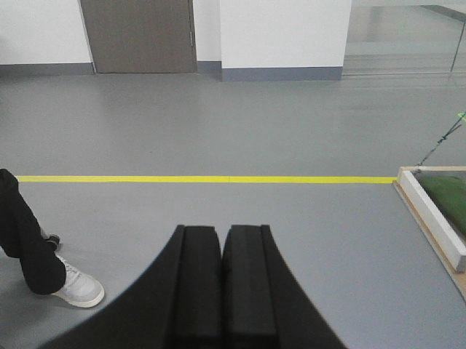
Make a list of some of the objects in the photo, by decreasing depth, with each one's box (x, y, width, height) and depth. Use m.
1. brown door: [81, 0, 116, 73]; 3.093 m
2. green artificial turf: [418, 175, 48, 64]; 1.424 m
3. white wooden frame box: [394, 167, 72, 133]; 1.212 m
4. white sneaker: [52, 255, 53, 53]; 1.137 m

